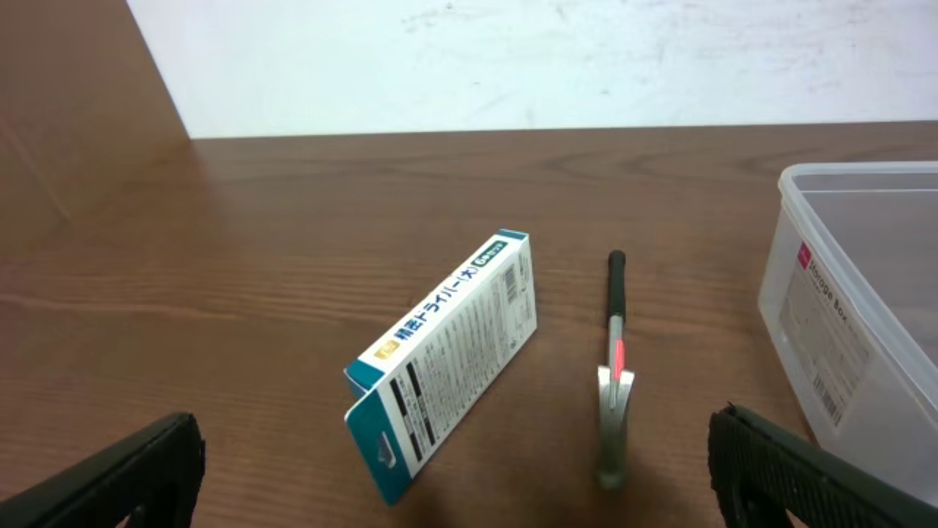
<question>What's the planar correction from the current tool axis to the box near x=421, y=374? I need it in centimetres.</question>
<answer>You'd move 2.4 cm to the left and 7.7 cm down.</answer>
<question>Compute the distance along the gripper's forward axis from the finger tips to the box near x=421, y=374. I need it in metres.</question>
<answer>Roughly 0.112 m ahead of the tips.</answer>
